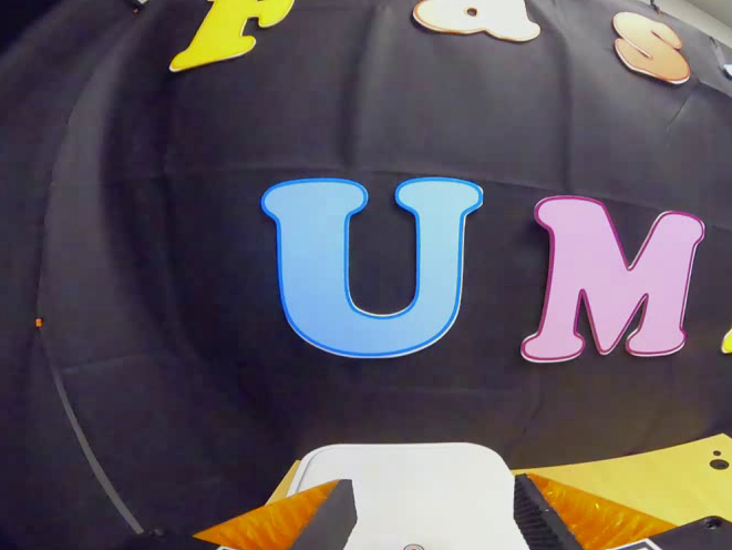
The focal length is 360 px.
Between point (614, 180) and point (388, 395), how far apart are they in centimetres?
57.4

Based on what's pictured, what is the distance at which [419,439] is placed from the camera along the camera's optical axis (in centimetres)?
59.2

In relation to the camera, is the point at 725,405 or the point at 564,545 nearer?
the point at 564,545

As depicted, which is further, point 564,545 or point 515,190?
point 515,190

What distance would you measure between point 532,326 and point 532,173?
0.926ft

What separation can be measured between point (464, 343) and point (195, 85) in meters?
0.71

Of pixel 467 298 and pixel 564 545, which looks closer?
pixel 564 545

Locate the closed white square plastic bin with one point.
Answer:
[420,517]

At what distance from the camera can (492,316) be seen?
529mm

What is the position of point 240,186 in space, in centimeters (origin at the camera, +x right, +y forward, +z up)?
(-20.5, 53.2, 16.1)

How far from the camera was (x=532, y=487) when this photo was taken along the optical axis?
11.4 cm

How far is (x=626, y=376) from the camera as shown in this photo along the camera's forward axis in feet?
1.70

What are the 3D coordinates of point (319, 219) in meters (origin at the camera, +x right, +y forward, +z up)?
(-0.072, 0.527, 0.096)

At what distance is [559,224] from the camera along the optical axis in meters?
0.49

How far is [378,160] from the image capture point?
1.666 ft

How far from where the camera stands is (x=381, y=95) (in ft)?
1.61

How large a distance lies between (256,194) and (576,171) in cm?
51.0

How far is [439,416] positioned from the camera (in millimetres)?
575
